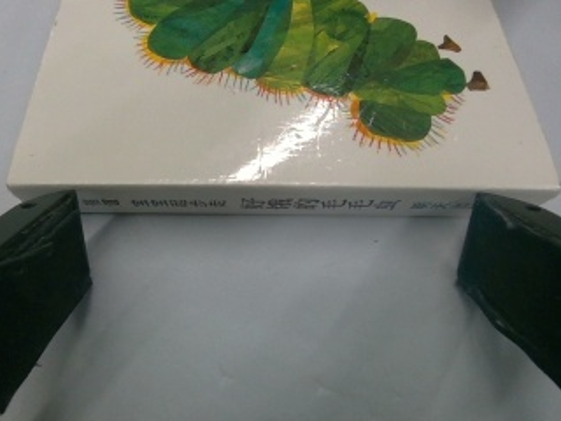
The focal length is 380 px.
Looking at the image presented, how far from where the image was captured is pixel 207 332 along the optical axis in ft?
0.291

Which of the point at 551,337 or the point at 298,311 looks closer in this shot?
the point at 551,337

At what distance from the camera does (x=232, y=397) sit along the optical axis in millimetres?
84

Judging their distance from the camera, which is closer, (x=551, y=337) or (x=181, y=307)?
(x=551, y=337)

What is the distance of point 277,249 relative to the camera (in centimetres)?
9.8

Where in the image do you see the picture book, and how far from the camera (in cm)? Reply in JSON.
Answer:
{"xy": [290, 132], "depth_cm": 9.3}

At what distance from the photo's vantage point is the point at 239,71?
0.099 metres

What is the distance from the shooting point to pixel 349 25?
0.110 m

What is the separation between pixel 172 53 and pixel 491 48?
3.46 inches

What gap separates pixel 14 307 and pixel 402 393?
8.1 cm

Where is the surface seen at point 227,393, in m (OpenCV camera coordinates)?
(-0.012, 0.041, 0.084)

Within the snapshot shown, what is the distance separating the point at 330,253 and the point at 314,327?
0.75 inches

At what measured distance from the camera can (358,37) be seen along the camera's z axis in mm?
108

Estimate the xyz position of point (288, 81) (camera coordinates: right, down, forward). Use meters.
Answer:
(0.002, -0.034, 0.099)

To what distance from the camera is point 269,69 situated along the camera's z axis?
0.330ft

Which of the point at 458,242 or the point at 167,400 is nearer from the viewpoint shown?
the point at 167,400

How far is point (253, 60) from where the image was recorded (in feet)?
0.332
